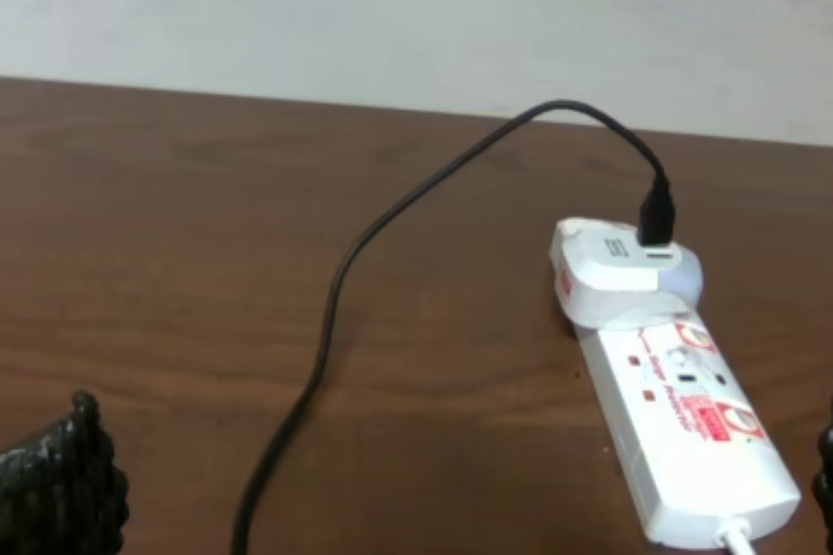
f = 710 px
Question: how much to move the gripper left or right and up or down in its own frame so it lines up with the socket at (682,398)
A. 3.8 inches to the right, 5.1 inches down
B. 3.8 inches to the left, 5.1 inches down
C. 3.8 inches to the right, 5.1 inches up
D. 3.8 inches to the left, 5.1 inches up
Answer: A. 3.8 inches to the right, 5.1 inches down

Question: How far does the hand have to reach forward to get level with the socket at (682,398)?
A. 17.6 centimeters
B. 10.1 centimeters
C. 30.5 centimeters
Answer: A. 17.6 centimeters

